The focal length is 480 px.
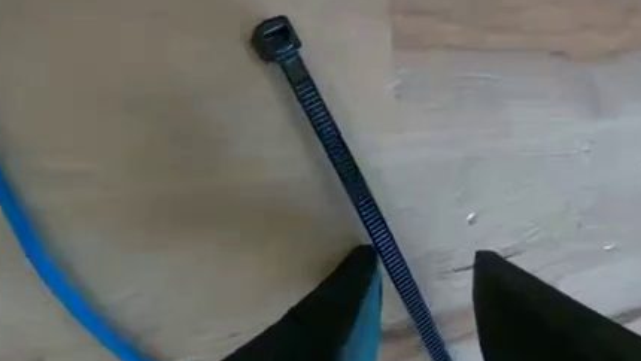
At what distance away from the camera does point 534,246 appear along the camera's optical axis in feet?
0.36

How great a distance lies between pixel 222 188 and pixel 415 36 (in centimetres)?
4.9

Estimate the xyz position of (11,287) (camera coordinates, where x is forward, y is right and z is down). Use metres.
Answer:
(0.079, -0.046, 0.016)

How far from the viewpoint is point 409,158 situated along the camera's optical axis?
0.323 feet

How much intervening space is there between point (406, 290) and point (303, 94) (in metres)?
0.04

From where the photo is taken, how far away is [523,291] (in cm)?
7.7

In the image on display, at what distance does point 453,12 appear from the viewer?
100 millimetres

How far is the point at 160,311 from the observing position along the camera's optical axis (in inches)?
3.35

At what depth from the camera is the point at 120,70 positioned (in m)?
0.08

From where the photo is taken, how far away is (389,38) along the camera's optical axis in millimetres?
96

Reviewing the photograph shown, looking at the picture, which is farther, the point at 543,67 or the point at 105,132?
the point at 543,67

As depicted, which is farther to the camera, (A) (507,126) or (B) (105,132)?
(A) (507,126)

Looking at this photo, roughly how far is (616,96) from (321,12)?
80mm

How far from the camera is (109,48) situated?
0.265 feet

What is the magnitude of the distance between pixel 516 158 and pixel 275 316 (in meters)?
0.06

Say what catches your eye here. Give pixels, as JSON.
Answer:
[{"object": "black zip tie", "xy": [339, 164]}]

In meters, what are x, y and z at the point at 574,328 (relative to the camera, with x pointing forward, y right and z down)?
(0.063, 0.036, 0.021)
